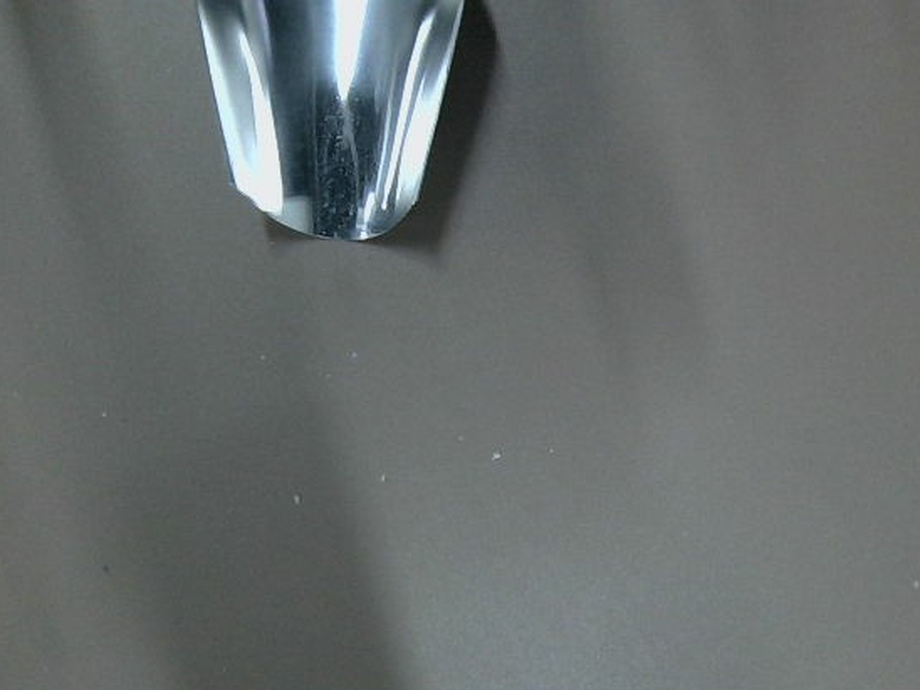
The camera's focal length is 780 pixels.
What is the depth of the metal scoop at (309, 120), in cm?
28.0
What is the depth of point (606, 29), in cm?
30.7
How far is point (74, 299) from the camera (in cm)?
30.7
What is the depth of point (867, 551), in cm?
31.9
